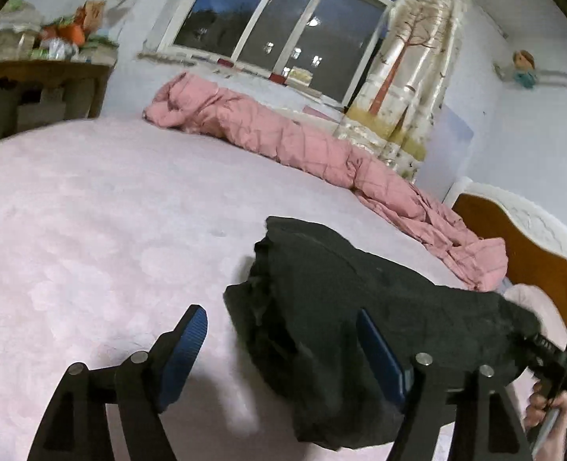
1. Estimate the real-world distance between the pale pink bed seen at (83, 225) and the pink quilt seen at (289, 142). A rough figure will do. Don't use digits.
Eighty-six centimetres.
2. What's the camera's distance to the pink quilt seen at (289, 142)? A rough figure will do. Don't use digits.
Ninety-five centimetres.
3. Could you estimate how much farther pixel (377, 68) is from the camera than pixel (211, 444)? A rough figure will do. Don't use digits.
Ninety-five centimetres.
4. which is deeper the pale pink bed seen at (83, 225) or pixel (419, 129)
Pixel (419, 129).
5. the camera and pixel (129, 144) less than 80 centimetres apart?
Yep.
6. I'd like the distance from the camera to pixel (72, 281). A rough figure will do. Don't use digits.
Fourteen centimetres.
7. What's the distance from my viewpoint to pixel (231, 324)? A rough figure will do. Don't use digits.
Nineteen centimetres.
